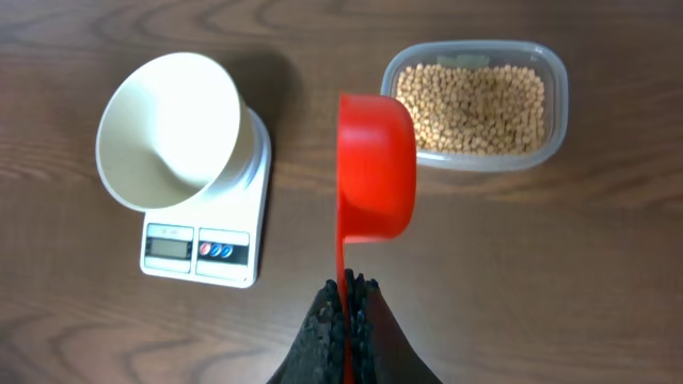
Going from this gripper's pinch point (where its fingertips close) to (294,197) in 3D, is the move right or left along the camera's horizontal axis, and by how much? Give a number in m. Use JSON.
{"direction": "left", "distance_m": 0.051}

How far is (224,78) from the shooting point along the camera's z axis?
0.34 metres

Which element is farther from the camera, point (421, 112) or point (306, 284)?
point (306, 284)

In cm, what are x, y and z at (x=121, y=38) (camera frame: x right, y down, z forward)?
(-33.6, -23.4, 53.1)

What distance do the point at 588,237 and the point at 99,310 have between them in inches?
22.35

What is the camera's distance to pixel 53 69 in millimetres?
553

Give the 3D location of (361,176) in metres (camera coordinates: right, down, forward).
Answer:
(0.007, -0.004, 0.101)

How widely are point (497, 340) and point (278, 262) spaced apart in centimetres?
23.9

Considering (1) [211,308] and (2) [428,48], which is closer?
(2) [428,48]

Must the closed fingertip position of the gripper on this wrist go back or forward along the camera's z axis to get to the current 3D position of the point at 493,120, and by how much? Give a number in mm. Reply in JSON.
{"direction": "forward", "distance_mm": 223}

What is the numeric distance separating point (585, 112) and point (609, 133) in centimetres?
3.1

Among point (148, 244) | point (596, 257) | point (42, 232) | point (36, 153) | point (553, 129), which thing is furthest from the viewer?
point (36, 153)

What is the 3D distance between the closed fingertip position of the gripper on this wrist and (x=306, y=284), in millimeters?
298

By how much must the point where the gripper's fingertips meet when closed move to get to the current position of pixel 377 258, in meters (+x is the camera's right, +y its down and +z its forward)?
(0.042, 0.039, 0.276)

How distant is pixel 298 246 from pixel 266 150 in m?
0.12

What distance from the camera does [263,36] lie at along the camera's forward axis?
0.47 meters

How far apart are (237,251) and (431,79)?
10.91 inches

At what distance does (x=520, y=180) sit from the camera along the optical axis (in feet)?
1.16

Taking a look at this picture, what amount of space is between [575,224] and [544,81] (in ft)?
0.46

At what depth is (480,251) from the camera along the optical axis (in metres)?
0.35

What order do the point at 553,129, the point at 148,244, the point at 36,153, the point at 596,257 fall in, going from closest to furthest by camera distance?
the point at 553,129 < the point at 596,257 < the point at 148,244 < the point at 36,153

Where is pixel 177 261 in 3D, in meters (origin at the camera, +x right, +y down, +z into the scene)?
(-0.190, 0.085, 0.409)

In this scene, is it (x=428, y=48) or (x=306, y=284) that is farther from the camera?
(x=306, y=284)

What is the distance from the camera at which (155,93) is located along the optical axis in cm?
39.2

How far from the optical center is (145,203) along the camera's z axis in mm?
348

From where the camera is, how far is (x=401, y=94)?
34.2cm

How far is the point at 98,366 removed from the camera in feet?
1.39
